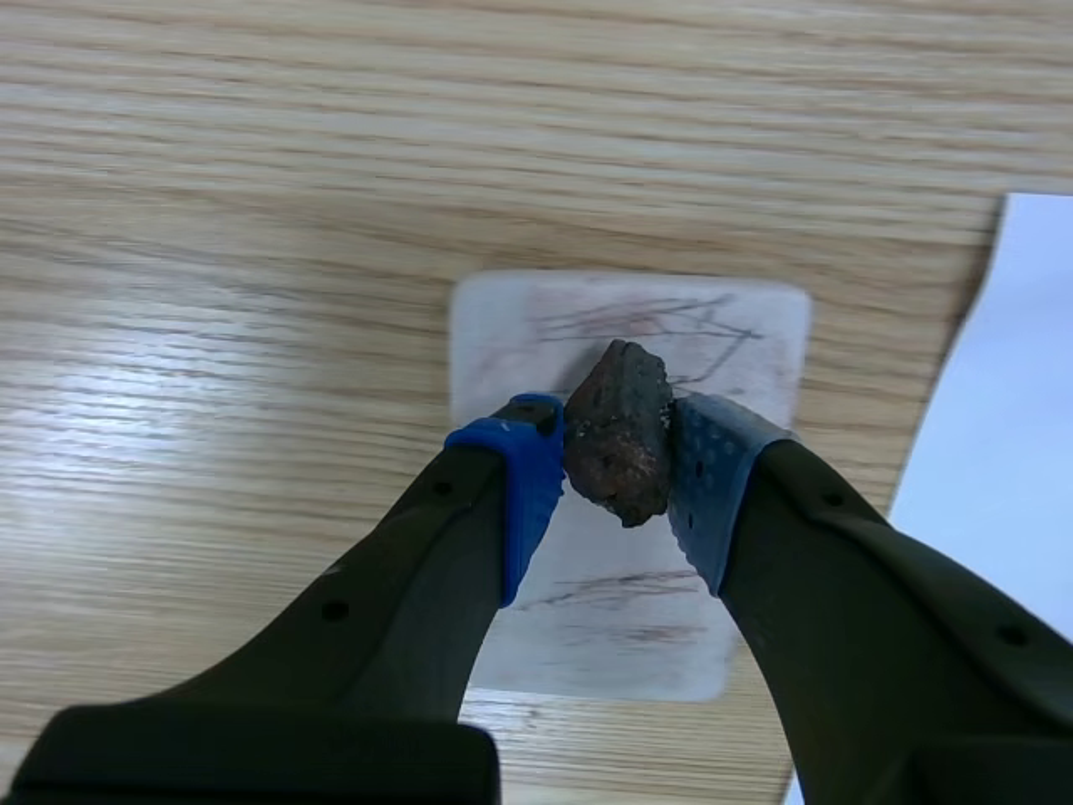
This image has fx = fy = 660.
the rough brown mineral chunk width across - 0.02 m
the white rectangular streak plate depth estimate - 0.12 m
